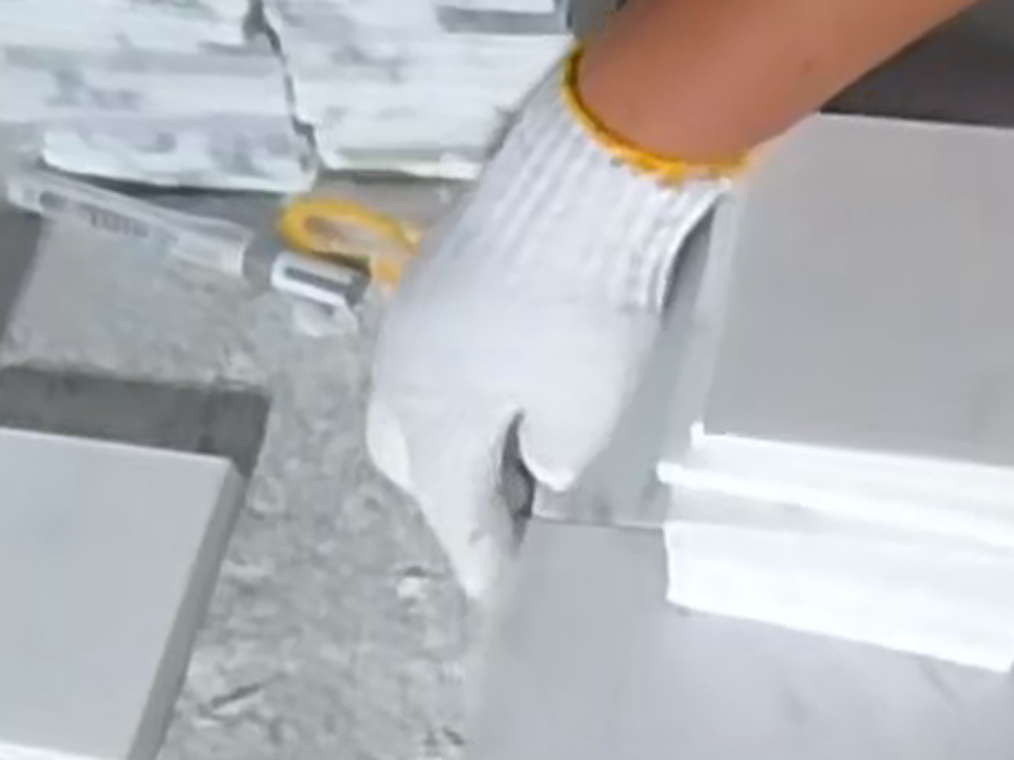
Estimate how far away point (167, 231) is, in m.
0.599
